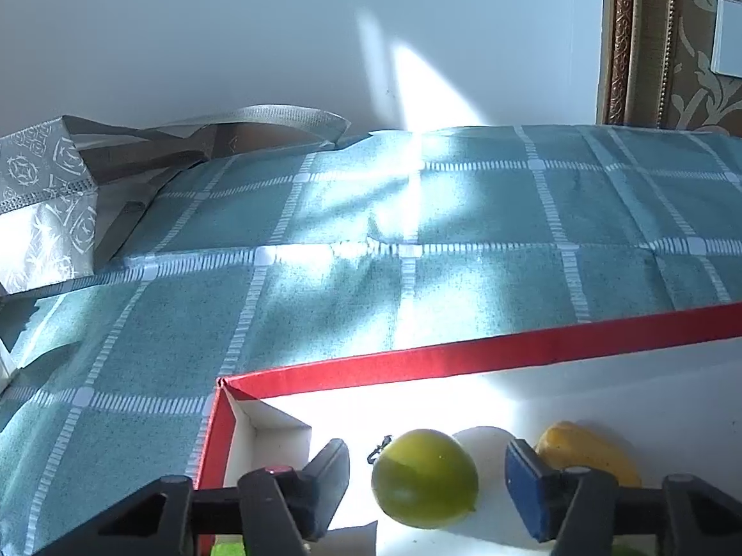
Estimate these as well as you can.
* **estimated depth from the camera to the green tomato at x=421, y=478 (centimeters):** 14.6
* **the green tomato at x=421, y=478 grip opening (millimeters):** 34
